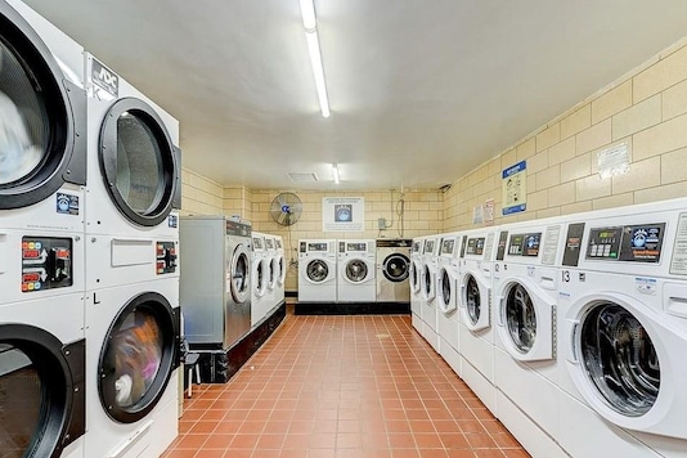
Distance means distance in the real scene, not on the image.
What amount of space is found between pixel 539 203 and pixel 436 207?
3.44 meters

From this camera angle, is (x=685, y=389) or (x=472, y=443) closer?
(x=685, y=389)

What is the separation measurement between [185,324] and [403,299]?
3.82 metres

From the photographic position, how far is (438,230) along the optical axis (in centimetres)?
680

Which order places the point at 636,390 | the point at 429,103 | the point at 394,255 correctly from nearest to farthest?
the point at 636,390
the point at 429,103
the point at 394,255

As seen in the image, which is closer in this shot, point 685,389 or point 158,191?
point 685,389

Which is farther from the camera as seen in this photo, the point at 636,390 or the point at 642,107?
the point at 642,107

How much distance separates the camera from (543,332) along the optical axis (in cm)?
164

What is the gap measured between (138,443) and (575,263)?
2.22 meters

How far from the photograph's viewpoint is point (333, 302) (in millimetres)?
5786

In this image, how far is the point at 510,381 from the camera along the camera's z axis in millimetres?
2027

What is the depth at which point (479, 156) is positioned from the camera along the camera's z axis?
14.6 feet

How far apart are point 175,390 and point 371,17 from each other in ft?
7.69

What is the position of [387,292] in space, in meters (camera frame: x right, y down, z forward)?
(0.76, 1.11, 5.78)

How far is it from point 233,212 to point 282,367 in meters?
3.90

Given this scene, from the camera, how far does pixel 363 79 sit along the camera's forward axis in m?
2.41

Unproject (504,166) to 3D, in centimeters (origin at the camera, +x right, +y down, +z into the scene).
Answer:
(195, -74, 414)

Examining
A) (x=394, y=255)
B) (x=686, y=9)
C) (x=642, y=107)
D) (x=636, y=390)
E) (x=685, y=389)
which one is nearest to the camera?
(x=685, y=389)

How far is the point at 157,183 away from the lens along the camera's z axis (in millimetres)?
1893

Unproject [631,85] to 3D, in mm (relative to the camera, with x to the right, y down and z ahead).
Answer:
(1927, -955, 2323)

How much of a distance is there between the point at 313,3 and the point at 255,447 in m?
2.39

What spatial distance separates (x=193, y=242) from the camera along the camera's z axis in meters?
2.88

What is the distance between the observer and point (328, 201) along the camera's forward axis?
6788mm
